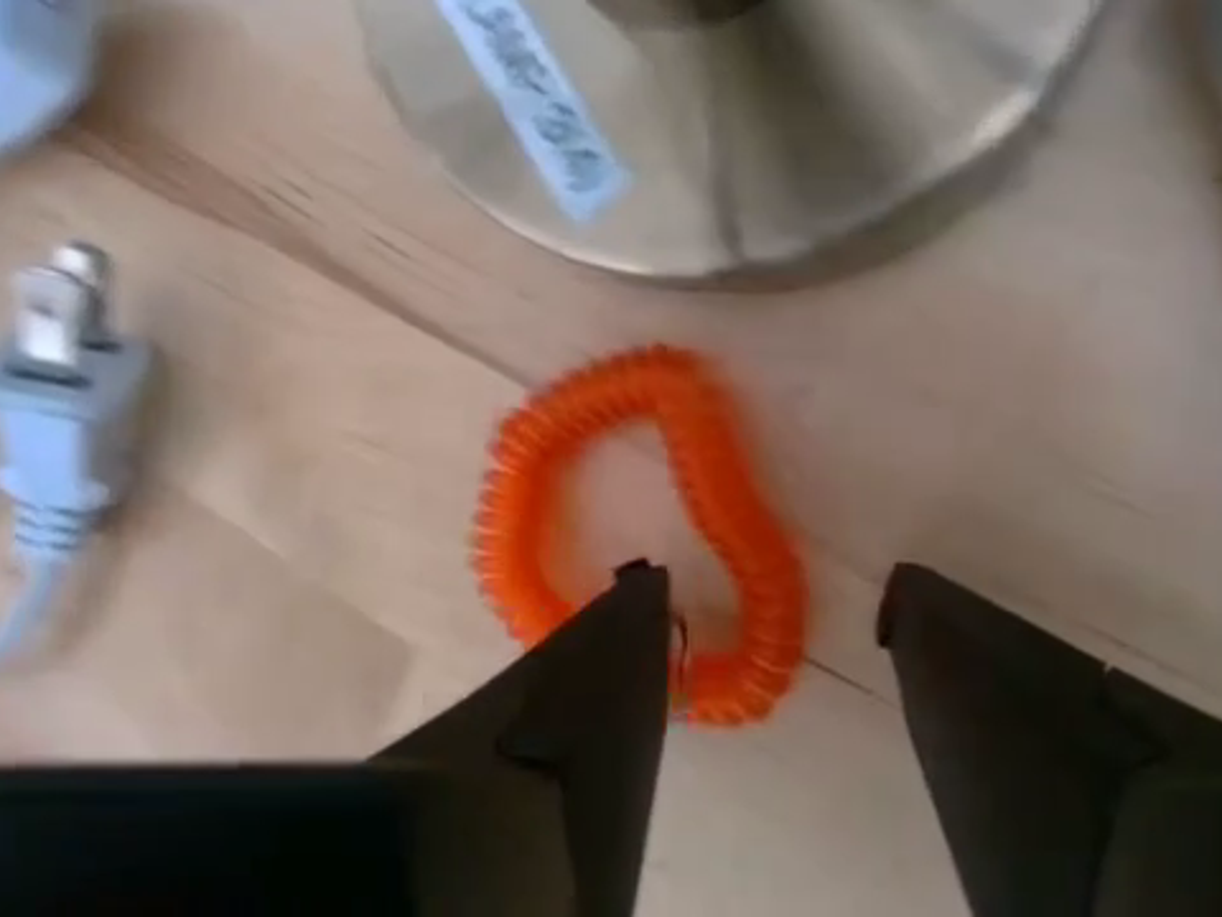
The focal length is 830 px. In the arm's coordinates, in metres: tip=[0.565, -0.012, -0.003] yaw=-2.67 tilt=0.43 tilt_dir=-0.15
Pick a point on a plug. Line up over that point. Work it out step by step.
Plug: pixel (59, 380)
Going straight down, the gripper lands at: (790, 609)
Gap right in the image ≈ -0.110 m
Gap up in the image ≈ 0.031 m
Image right, in the arm's axes = (cos(yaw), sin(yaw)) = (cos(-2.67), sin(-2.67)) = (-0.891, -0.454)
Image up, in the arm's axes = (-sin(yaw), cos(yaw)) = (0.454, -0.891)
Move = gap right · image right + gap up · image up = -0.110 · (-0.891, -0.454) + 0.031 · (0.454, -0.891) = (0.112, 0.022) m
New position = tip + move = (0.565, -0.012) + (0.112, 0.022) = (0.677, 0.010) m
Length of the move = √(0.112² + 0.022²) = 0.114 m
Already lined up (within 0.02 m)? 0.114 ≥ 0.02, so no
